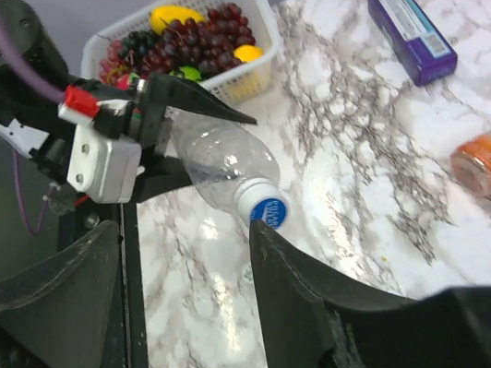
If a hook dragged the orange bottle at x=471, y=158 horizontally until it lined up with the picture's centre, would it move left or right?
left
Assuming the orange bottle at x=471, y=158 and the white cap at x=262, y=201 were identical in real size, which would cover more pixels, the orange bottle at x=471, y=158 or the white cap at x=262, y=201?
the white cap
Would the white cap at x=262, y=201 need a longer hook than the orange bottle at x=471, y=158 to pull it in to the camera?
no
Moving the orange bottle at x=471, y=158 only sideways to close the gap with the white cap at x=262, y=201, does it go left or right?
left
